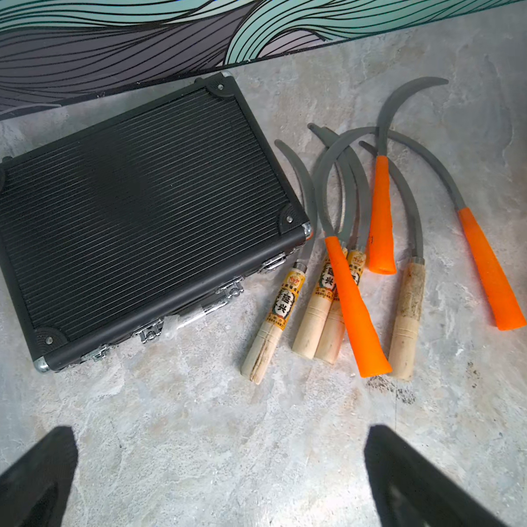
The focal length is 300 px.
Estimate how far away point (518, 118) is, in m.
0.414
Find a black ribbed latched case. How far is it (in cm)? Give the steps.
Position in the image: (144, 211)
Endpoints: (4, 277), (276, 162)
Size in the image = √((276 - 4)² + (277 - 162)²) = 295 px
True size ≈ 29.0 cm
Distance = focal length × true size / size in the image = 300 × 29.0 / 295 = 29.5 cm
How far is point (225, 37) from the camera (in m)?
0.397
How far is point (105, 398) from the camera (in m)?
0.322
